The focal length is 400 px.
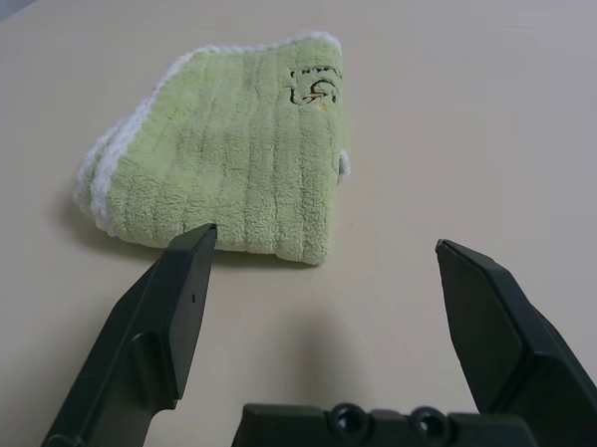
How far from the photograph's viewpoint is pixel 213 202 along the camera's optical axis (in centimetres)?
17.9

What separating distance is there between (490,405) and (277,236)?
0.108 meters

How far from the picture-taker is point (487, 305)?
95mm

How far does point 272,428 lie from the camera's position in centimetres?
5.8

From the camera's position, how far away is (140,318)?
8.0cm

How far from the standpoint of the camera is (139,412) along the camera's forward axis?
8.0 cm

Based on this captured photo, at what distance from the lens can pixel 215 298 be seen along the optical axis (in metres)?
0.184

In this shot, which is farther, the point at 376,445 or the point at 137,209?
the point at 137,209

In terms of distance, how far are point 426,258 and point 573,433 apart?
11.9 cm

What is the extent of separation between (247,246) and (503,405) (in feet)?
0.388

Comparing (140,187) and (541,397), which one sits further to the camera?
(140,187)

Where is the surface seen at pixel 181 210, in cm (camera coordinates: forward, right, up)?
(17.8, -5.3, 0.6)

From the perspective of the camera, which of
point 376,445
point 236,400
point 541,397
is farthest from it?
point 236,400

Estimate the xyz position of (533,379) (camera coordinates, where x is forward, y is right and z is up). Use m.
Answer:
(0.081, 0.049, -0.033)

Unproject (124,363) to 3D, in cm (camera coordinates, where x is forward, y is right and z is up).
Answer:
(7.2, -3.2, -2.6)

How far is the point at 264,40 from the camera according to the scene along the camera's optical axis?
1.159 ft

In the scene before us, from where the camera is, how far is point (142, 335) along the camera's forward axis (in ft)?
0.253

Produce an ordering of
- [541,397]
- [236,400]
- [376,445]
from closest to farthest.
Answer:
[376,445] → [541,397] → [236,400]

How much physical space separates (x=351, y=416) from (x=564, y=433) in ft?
0.149

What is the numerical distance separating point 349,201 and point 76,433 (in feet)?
0.575

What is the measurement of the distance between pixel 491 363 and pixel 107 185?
0.566 feet

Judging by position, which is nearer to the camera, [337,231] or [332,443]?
[332,443]

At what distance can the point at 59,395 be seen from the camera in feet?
0.515
